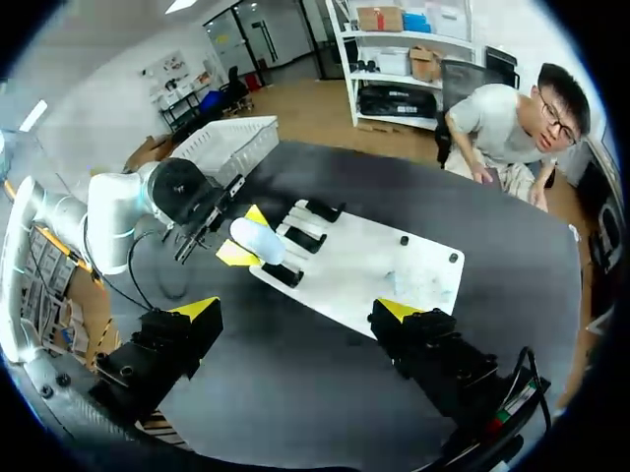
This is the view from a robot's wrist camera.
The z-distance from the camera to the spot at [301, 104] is 2573mm.
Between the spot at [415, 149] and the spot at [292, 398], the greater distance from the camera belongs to the spot at [415, 149].
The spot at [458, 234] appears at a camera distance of 265mm.
